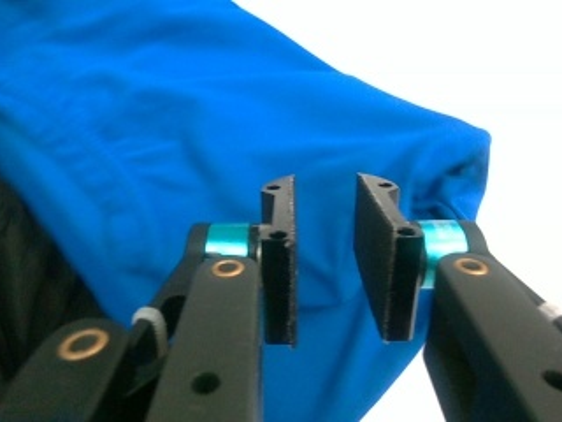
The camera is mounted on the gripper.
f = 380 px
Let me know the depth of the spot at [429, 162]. Approx. 16.4 centimeters
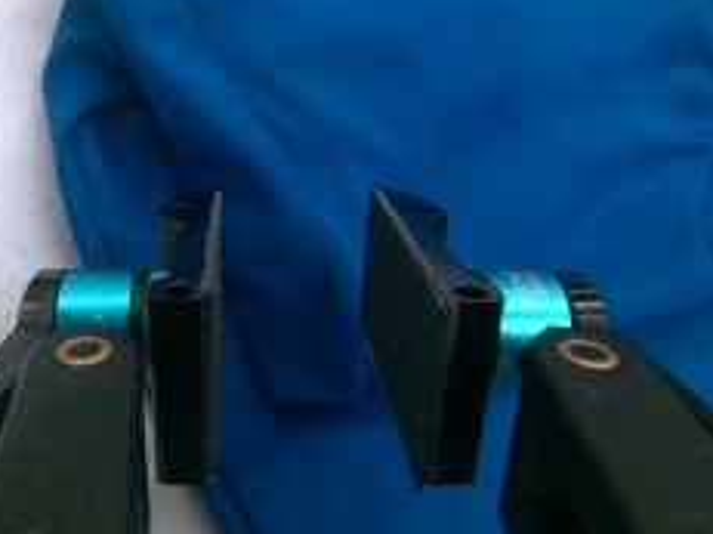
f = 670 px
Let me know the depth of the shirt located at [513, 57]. Approx. 17.0 centimeters
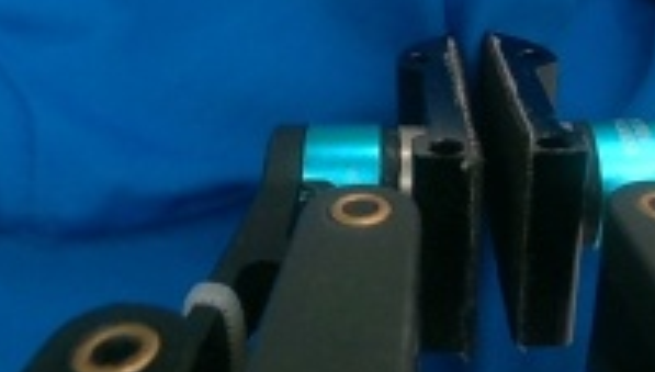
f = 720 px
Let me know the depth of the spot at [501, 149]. Approx. 9.3 centimeters
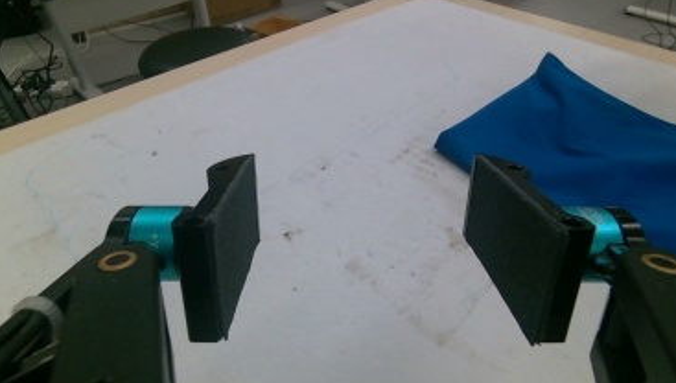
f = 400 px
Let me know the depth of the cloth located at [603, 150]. Approx. 34.7 centimeters
